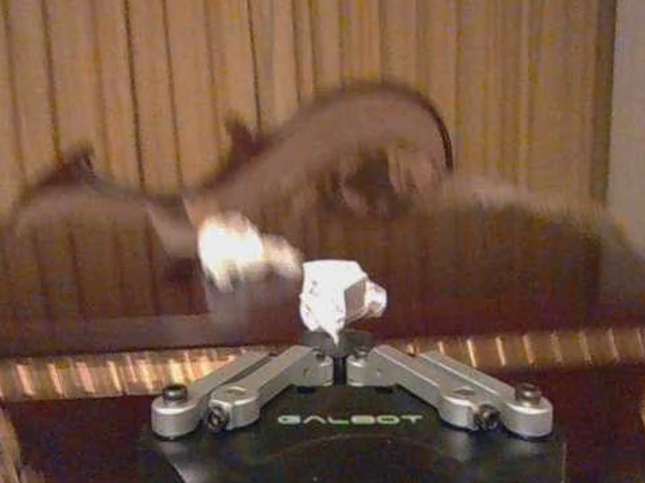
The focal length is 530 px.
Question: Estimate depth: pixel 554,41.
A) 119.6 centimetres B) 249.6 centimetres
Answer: B)

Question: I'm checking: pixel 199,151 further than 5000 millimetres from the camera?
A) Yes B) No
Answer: B)

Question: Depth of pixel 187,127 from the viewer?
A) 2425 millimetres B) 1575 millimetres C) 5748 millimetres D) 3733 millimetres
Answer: A)

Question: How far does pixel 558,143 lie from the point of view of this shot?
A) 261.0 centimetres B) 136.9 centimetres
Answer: A)

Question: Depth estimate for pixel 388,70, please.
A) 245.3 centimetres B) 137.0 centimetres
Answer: A)

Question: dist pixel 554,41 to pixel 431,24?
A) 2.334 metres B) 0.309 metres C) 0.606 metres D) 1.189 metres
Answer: C)

